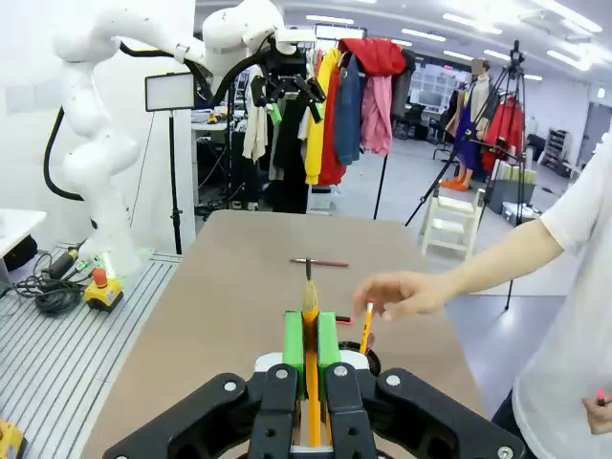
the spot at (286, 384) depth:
0.11 m
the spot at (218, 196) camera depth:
3.44 m
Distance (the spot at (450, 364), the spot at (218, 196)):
3.17 m
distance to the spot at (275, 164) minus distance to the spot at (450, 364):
1.45 m
